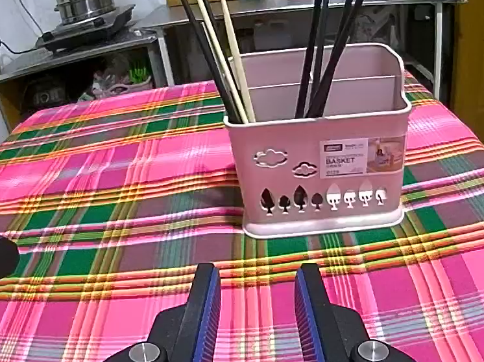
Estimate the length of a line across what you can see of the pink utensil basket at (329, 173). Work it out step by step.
Physical size ≈ 13.9 cm
Edge pixels: (232, 148), (406, 132)
Size in pixels = √((406 - 232)² + (148 - 132)²) = 175 px
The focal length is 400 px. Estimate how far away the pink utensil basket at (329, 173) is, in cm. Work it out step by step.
Distance from the camera = focal length × physical size / size in pixels = 400 × 13.9 / 175 = 31.8 cm
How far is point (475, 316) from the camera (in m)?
0.249
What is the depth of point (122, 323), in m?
0.291
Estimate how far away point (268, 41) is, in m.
1.654
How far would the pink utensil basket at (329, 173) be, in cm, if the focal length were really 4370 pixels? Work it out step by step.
Distance from the camera = focal length × physical size / size in pixels = 4370 × 13.9 / 175 = 347.1 cm
